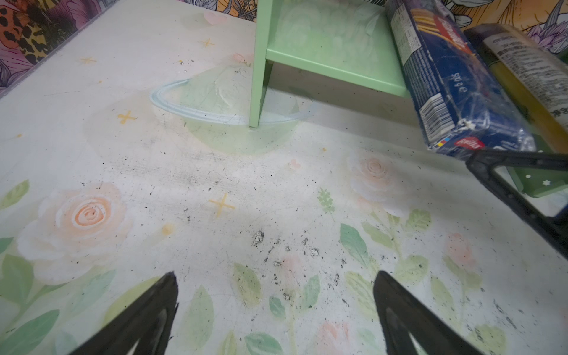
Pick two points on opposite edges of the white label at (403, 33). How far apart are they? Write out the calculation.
Actual span ≈ 2.7 cm
Opposite edges: (394, 37), (415, 30)
Span in pixels = √((415 - 394)² + (37 - 30)²) = 22 px
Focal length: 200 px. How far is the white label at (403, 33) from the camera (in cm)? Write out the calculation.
Depth = focal length · actual span / span in pixels = 200 · 2.7 / 22 = 24.5 cm
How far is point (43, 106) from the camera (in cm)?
26.8
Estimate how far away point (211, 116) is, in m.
0.307
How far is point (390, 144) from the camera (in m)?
0.341
